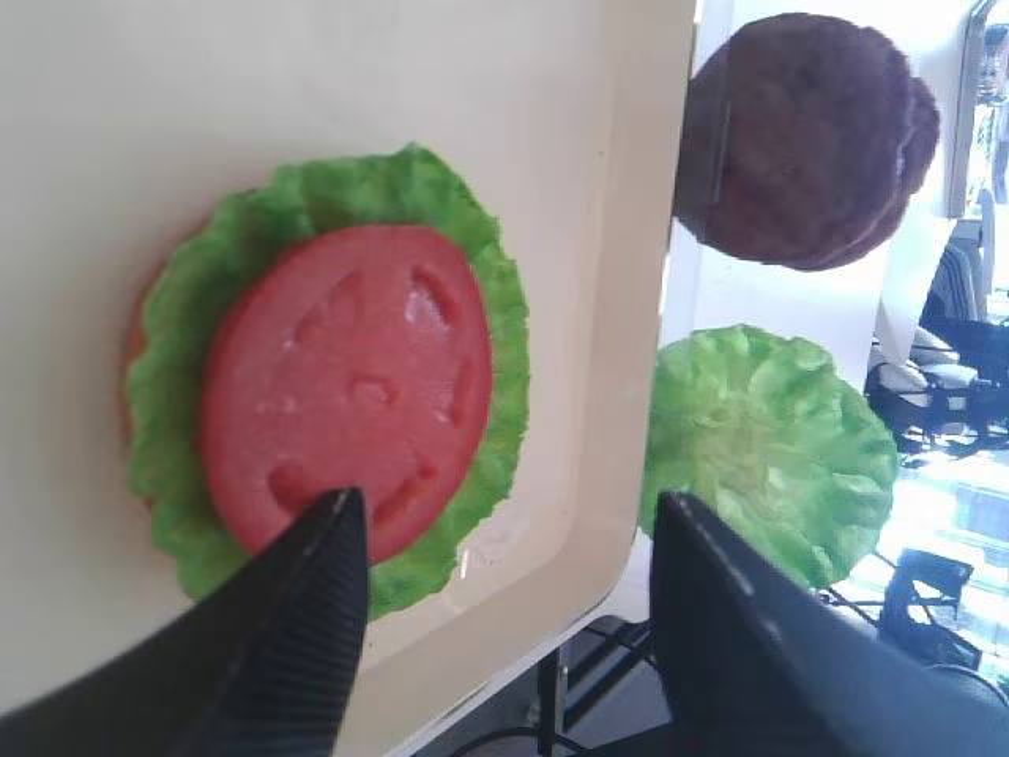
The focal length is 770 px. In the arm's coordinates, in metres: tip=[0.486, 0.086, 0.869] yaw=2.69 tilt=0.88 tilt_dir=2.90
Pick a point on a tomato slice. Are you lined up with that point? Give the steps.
Tomato slice: at (347, 387)
Going straight down, the gripper lands at: (289, 444)
Gap right in the image ≈ 0.016 m
Gap up in the image ≈ 0.009 m
Image right, in the arm's axes = (cos(yaw), sin(yaw)) = (cos(2.69), sin(2.69)) = (-0.900, 0.436)
Image up, in the arm's axes = (-sin(yaw), cos(yaw)) = (-0.436, -0.900)
Move = gap right × image right + gap up × image up = 0.016 × (-0.900, 0.436) + 0.009 × (-0.436, -0.900) = (-0.018, -0.001) m
Target = tip + move = (0.486, 0.086) + (-0.018, -0.001) = (0.468, 0.085) m
Distance to move = √((-0.018)² + (-0.001)²) = 0.018 m
Lined up (within 0.02 m)? 0.018 < 0.02, so yes
